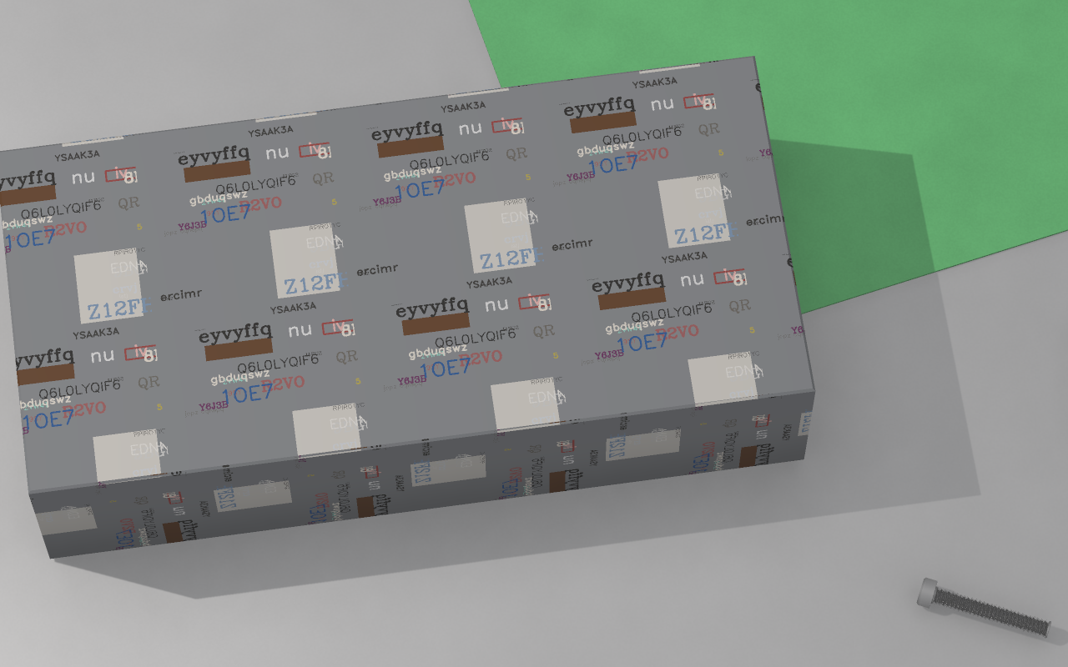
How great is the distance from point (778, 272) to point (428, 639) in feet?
0.538

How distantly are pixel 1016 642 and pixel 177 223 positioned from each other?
0.993 feet

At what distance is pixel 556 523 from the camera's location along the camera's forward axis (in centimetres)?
131.7

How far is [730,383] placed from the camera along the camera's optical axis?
1.269 m

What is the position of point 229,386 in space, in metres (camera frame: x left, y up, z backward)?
(0.096, -0.017, -1.269)

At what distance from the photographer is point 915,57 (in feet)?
4.536

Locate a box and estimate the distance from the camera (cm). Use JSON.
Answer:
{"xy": [402, 307], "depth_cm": 128.0}

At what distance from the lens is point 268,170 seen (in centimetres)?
129.8

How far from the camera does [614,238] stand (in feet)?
4.229

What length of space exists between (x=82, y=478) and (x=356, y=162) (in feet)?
0.451

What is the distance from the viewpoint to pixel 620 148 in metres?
1.301

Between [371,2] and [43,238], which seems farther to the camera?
[371,2]

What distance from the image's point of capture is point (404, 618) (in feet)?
4.281

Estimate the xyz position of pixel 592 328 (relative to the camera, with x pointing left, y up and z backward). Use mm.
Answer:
(-19, 1, -1277)

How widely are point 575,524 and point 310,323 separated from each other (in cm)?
11.4

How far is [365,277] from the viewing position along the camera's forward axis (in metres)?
1.284

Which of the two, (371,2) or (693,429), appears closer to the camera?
(693,429)

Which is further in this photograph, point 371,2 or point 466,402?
point 371,2
